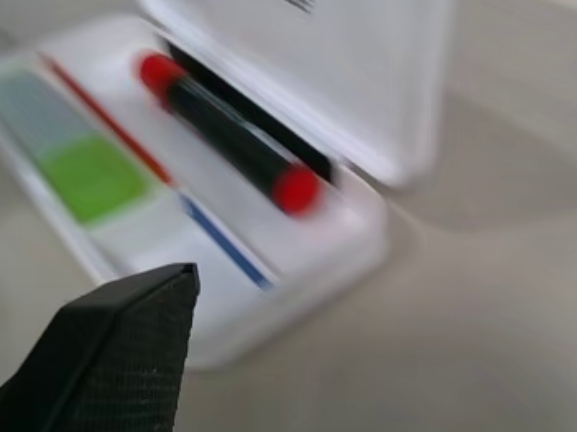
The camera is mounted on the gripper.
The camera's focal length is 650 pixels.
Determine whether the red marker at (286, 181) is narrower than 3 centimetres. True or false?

true

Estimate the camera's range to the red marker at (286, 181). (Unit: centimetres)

The camera is separated from the red marker at (286, 181) by 22.1 centimetres.

